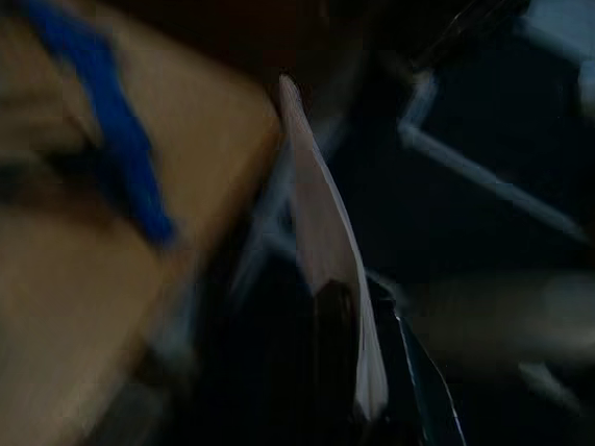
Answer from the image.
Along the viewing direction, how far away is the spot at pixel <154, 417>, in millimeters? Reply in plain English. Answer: Along the camera's viewing axis, the spot at pixel <154, 417> is 844 millimetres out.
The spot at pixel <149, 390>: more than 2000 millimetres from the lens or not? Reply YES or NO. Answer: NO
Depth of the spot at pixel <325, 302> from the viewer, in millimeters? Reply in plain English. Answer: The spot at pixel <325, 302> lies at roughly 81 millimetres from the camera.
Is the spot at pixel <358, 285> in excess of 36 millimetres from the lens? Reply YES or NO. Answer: YES
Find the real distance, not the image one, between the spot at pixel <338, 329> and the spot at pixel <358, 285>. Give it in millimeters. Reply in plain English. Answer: The direct distance between the spot at pixel <338, 329> and the spot at pixel <358, 285> works out to 10 millimetres.
